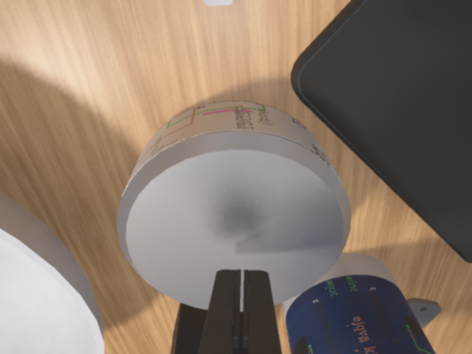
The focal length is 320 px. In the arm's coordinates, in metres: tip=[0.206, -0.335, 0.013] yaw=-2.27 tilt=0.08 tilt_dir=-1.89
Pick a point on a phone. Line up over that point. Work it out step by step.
Phone: at (415, 106)
Spot straight below the gripper: (241, 252)
Error right in the image ≈ 0.065 m
Error up in the image ≈ 0.045 m
Image right, in the arm's axes = (cos(yaw), sin(yaw)) = (cos(-2.27), sin(-2.27)) = (-0.644, -0.765)
Image up, in the arm's axes = (-sin(yaw), cos(yaw)) = (0.765, -0.644)
Move = error right · image right + error up · image up = 0.065 · (-0.644, -0.765) + 0.045 · (0.765, -0.644) = (-0.007, -0.079) m
Target = tip + move = (0.206, -0.335) + (-0.007, -0.079) = (0.199, -0.414) m
Length of the move = √((-0.007)² + (-0.079)²) = 0.079 m
Lined up before moving (within 0.02 m)? 0.079 ≥ 0.02, so no
